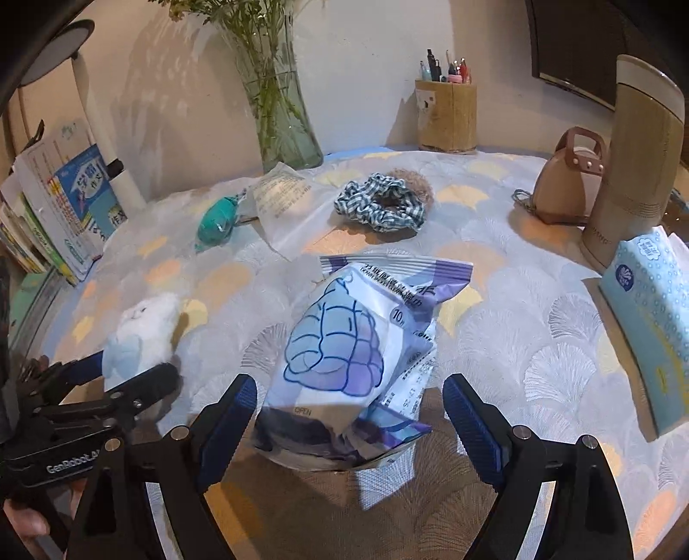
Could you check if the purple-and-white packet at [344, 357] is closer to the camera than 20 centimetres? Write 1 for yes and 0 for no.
1

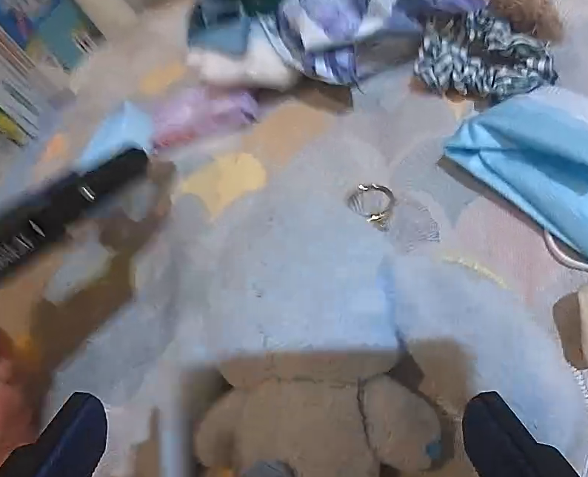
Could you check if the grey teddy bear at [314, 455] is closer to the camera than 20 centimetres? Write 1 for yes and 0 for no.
1

